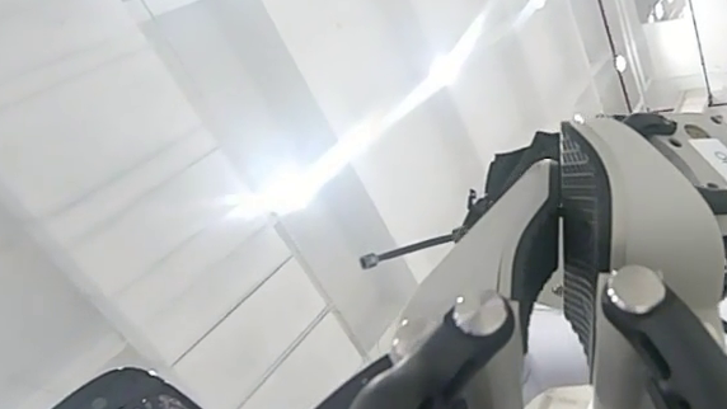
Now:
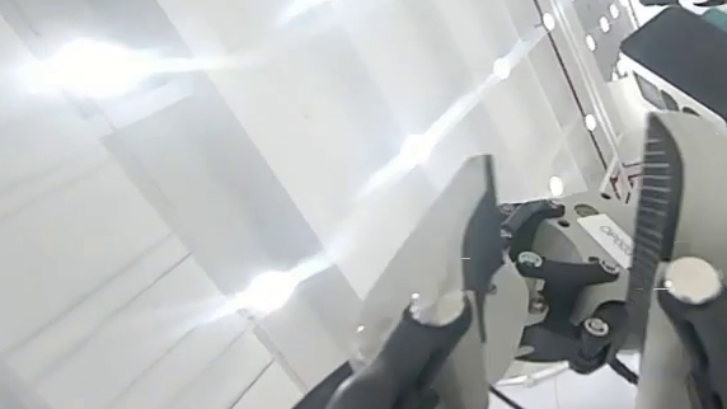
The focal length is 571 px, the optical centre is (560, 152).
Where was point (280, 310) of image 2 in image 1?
[300, 211]
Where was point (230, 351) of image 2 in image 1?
[252, 242]
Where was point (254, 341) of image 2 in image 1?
[275, 236]
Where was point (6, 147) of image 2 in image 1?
[48, 22]
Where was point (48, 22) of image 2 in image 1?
out of view
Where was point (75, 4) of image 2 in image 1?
out of view
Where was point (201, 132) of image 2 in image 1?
[235, 29]
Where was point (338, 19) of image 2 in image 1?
out of view
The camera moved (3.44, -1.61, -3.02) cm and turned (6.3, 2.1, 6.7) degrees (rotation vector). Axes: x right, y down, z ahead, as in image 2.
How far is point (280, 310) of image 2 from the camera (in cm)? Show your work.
In image 1: (300, 211)
Lens distortion: small
Without the rotation = (300, 211) rotated by (-6.3, -2.1, -6.7) degrees = (281, 310)
Disparity in x = 281 - 280 = 1 px, too small to triangulate
Depth by eye ≈ 540.7 cm
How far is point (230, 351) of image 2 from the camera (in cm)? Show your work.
In image 1: (252, 242)
Lens distortion: small
Without the rotation = (252, 242) rotated by (-6.3, -2.1, -6.7) degrees = (232, 349)
Disparity in x = 232 - 230 = 2 px, too small to triangulate
Depth by eye ≈ 501.1 cm
